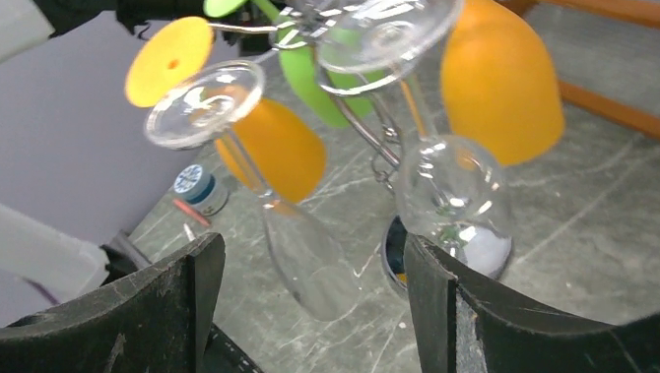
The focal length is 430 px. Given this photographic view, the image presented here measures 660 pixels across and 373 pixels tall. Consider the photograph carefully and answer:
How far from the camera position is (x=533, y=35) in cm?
27.6

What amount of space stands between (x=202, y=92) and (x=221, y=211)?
0.524 metres

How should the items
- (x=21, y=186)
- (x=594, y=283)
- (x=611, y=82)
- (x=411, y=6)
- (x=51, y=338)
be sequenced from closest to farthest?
(x=51, y=338)
(x=411, y=6)
(x=594, y=283)
(x=611, y=82)
(x=21, y=186)

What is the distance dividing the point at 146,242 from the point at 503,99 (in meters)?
0.700

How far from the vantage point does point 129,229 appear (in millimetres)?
847

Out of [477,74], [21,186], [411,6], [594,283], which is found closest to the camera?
[411,6]

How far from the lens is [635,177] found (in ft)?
1.454

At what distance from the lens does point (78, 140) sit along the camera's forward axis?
74.3cm

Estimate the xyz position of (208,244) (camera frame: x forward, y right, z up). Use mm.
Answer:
(132, -38, -18)

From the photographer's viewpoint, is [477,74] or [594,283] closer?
[477,74]

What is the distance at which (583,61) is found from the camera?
56.2cm

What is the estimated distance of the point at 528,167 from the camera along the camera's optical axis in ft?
1.668

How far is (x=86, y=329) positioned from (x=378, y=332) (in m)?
0.439

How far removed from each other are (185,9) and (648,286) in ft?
1.705

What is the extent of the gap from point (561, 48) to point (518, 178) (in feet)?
0.742

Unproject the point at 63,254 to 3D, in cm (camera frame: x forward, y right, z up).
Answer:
(48.8, -30.8, -7.9)

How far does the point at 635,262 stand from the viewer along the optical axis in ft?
1.301

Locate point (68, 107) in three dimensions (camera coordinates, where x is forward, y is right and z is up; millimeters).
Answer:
(721, -444, 133)

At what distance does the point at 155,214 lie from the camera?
83.2cm

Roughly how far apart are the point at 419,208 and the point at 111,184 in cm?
71.1

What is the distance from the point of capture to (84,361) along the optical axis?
66 mm

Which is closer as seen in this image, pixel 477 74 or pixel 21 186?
pixel 477 74
